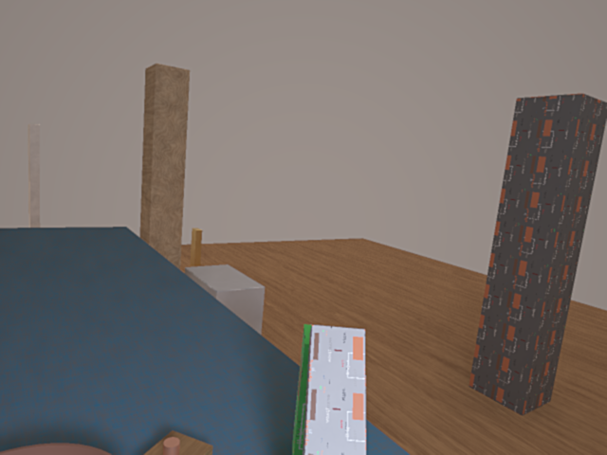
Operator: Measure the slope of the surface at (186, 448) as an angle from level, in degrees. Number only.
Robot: 0
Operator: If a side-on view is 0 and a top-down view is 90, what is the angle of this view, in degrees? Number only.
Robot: 9
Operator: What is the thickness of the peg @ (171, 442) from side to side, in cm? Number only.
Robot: 1.8
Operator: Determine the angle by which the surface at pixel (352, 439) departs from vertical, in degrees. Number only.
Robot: 40
